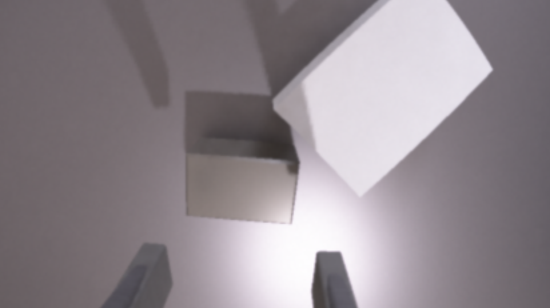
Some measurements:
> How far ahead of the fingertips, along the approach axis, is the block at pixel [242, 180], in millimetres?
41 mm
